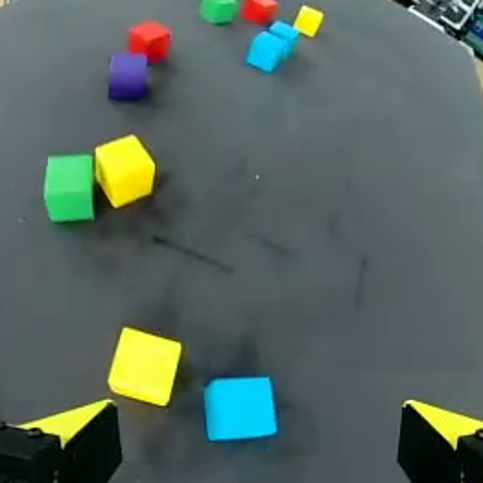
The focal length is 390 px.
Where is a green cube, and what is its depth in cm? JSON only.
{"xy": [67, 172], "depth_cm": 20.8}
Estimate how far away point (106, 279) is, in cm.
21.9
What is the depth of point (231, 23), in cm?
40.8
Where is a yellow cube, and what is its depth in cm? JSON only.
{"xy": [144, 365], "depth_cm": 17.7}
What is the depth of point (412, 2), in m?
2.75
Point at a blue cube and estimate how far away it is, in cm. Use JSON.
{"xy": [238, 404], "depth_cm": 18.3}
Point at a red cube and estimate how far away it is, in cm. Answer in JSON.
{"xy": [148, 39], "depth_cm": 29.8}
